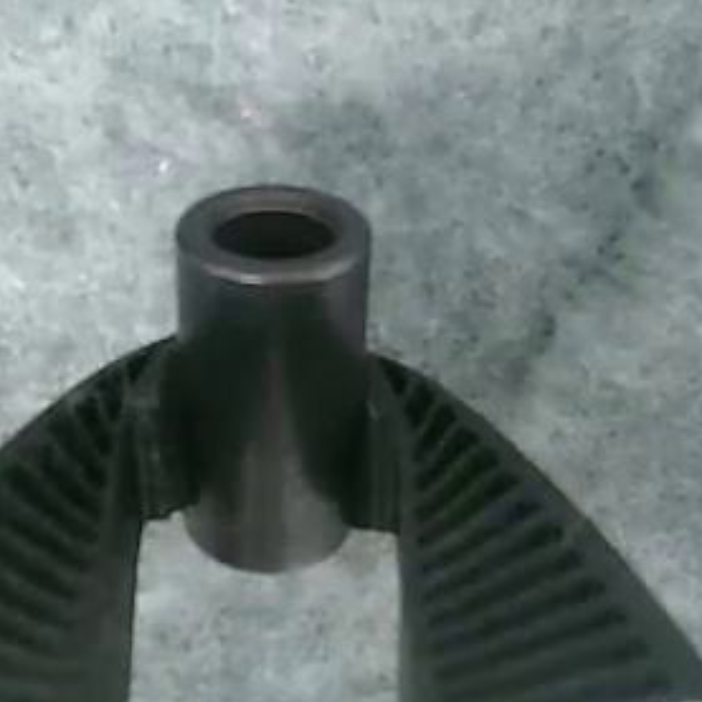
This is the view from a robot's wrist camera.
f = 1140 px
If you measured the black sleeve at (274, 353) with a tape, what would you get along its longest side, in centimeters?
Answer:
4 cm
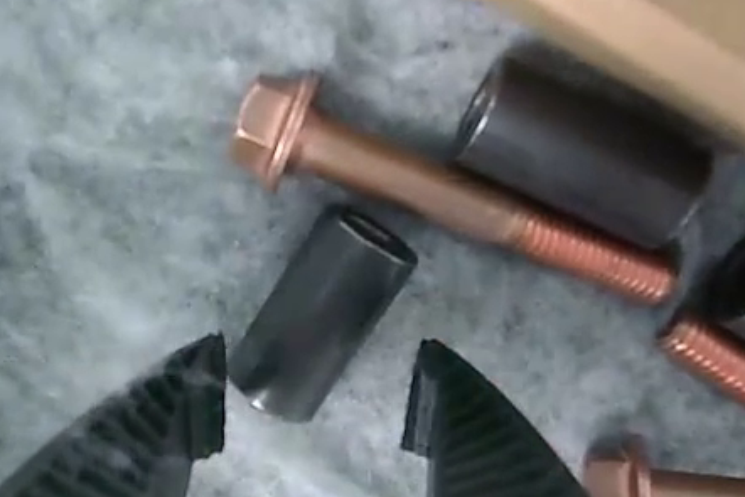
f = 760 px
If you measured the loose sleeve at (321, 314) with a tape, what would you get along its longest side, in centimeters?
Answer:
4 cm
